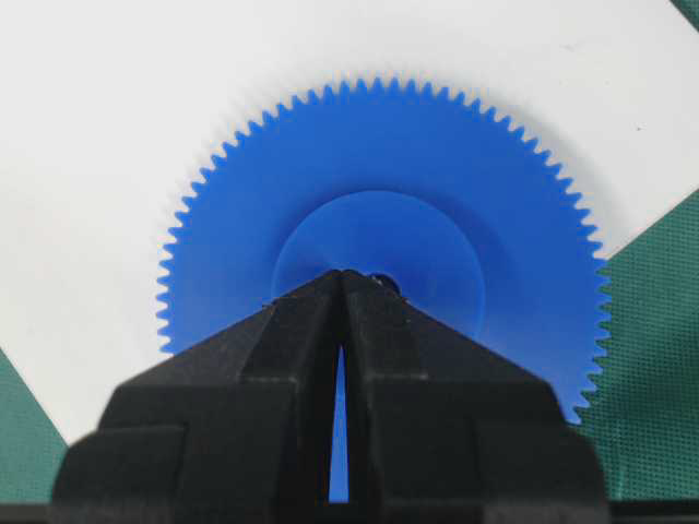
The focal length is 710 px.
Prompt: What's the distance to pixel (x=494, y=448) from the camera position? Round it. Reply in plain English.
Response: Estimated at 7 centimetres.

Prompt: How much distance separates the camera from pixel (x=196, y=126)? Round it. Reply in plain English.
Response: It's roughly 22 centimetres from the lens.

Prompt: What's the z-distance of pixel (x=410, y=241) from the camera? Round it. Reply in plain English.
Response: It's 18 centimetres away.

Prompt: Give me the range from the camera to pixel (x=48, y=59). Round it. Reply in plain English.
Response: I'd say 22 centimetres.

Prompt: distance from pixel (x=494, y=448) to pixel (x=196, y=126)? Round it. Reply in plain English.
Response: Around 17 centimetres, point to point.

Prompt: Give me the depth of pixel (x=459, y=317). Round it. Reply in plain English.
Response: 19 centimetres from the camera.

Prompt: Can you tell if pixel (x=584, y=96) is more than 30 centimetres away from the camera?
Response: Nope

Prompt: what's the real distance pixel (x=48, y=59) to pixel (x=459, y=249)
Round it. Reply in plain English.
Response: ~14 centimetres

